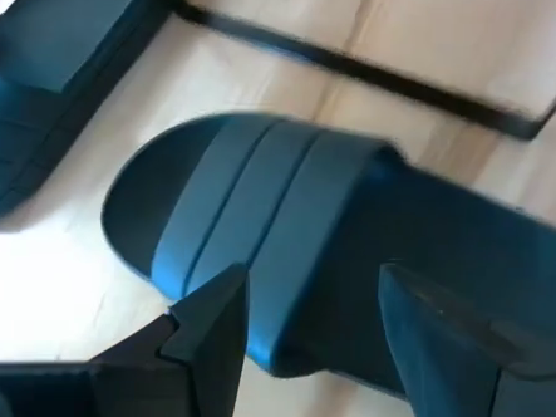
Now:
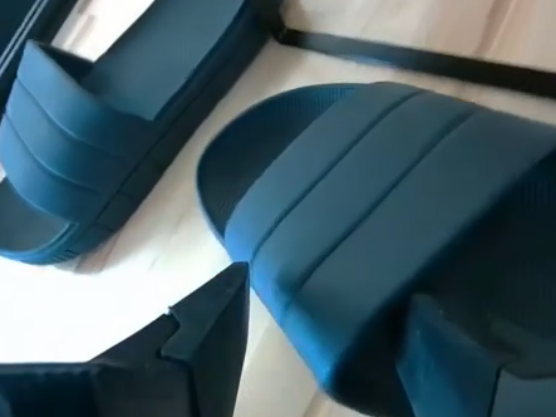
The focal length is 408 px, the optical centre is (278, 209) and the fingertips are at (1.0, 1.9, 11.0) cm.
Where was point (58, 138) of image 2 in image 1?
out of view
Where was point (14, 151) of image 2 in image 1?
out of view
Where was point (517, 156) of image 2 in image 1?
[352, 164]
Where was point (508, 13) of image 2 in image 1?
[372, 11]
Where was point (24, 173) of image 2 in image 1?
out of view
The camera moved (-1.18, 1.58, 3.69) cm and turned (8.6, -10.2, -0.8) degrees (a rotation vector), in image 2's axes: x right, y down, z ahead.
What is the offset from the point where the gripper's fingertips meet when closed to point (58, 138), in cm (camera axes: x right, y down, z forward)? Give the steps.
Match in image 1: out of view, so can't triangulate
Estimated depth: about 20.3 cm
Right of the camera: about -11.1 cm
Down from the camera: about -3.5 cm
Offset = (right, down, depth) - fingertips = (-11.1, -3.5, 20.3) - (1.0, 1.9, 11.0) = (-12.1, -5.4, 9.3) cm
Between the fingers? no
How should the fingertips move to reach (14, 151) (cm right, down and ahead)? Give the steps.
Match in image 1: out of view, so can't triangulate
Estimated depth: about 21.4 cm
Right of the camera: about -14.0 cm
Down from the camera: about -3.1 cm
Offset = (right, down, depth) - fingertips = (-14.0, -3.1, 21.4) - (1.0, 1.9, 11.0) = (-15.0, -5.0, 10.4) cm
Between the fingers? no
